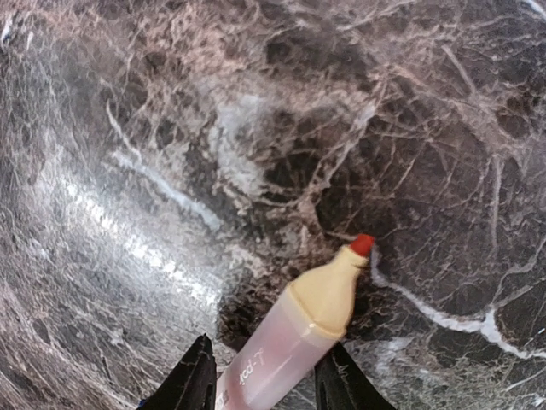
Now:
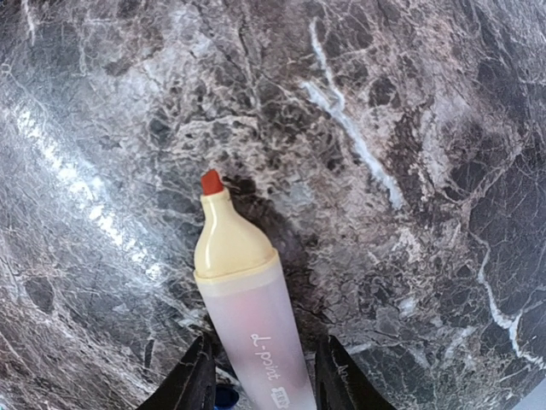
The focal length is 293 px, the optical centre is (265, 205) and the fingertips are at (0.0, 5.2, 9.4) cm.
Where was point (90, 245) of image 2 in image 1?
[52, 293]
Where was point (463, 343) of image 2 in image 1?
[401, 357]
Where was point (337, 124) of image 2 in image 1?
[141, 175]
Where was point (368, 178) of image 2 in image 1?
[178, 210]
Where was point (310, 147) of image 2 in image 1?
[130, 199]
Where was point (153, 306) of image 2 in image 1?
[94, 330]
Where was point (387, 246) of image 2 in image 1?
[223, 265]
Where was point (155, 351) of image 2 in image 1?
[108, 366]
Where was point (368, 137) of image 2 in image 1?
[166, 176]
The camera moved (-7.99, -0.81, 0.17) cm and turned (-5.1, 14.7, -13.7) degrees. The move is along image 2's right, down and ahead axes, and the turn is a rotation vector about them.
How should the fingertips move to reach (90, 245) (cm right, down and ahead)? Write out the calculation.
Match in image 1: (52, 293)
Lens distortion: too large to triangulate
Depth: about 8.3 cm
Right of the camera: about -5.7 cm
Down from the camera: about 1.3 cm
Offset = (right, down, depth) - fingertips = (-5.7, 1.3, 8.3) - (0.0, 5.2, 9.4) = (-5.7, -3.9, -1.1) cm
Between the fingers? no
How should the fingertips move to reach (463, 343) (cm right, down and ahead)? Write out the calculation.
Match in image 1: (401, 357)
Lens distortion: too large to triangulate
Depth: about 10.3 cm
Right of the camera: about 9.2 cm
Down from the camera: about 6.4 cm
Offset = (right, down, depth) - fingertips = (9.2, 6.4, 10.3) - (0.0, 5.2, 9.4) = (9.2, 1.2, 0.9) cm
Between the fingers? no
